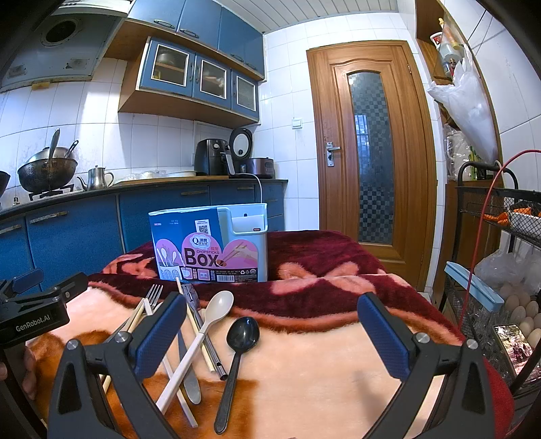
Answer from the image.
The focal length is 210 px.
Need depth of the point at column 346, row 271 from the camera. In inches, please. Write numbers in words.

Thirteen inches.

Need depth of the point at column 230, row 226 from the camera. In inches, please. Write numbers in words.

Eleven inches.

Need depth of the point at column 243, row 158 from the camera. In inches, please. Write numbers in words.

Sixty-four inches.

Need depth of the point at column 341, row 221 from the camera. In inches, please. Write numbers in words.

Fifty-six inches.

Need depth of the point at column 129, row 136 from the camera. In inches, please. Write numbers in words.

Thirty-eight inches.

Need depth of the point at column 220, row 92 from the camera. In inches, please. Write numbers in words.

Forty-six inches.

